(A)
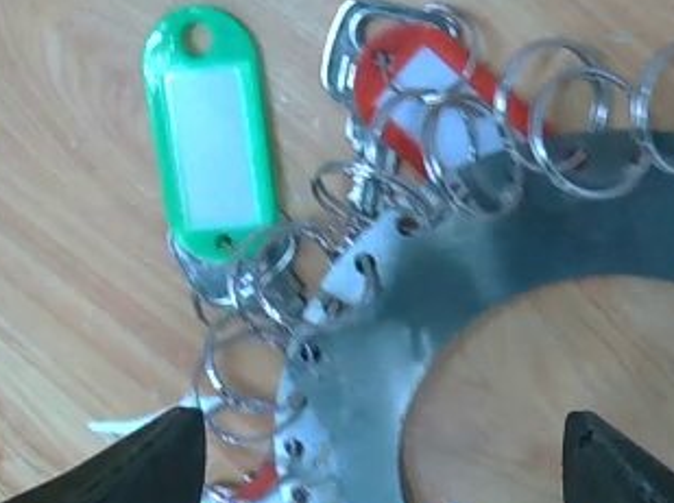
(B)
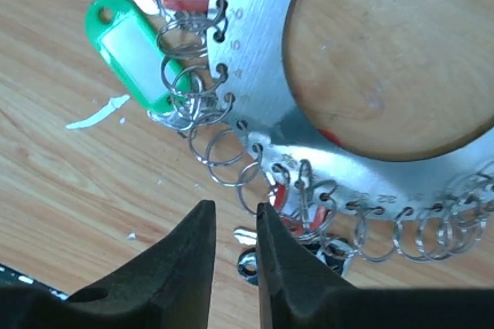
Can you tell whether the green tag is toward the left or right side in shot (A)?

left

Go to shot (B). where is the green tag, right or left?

left

